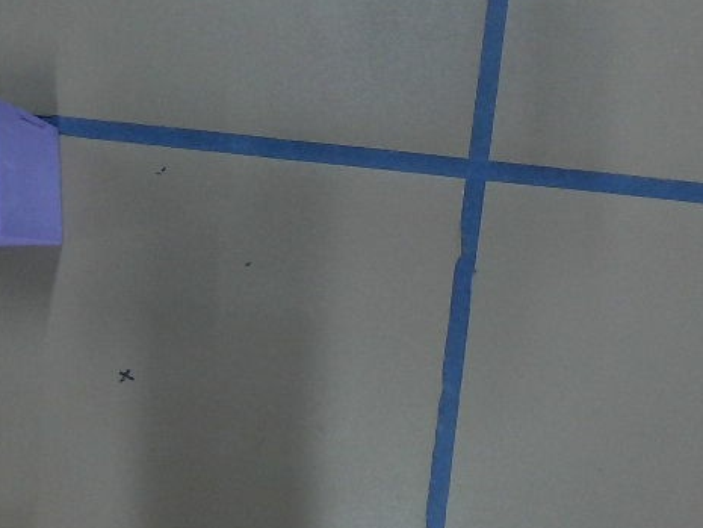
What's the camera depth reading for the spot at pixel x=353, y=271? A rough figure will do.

About 35 cm from the camera.

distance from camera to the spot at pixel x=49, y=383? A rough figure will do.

Around 36 cm.

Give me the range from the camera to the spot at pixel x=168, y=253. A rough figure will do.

The depth is 36 cm.

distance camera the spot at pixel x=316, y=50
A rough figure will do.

36 cm.

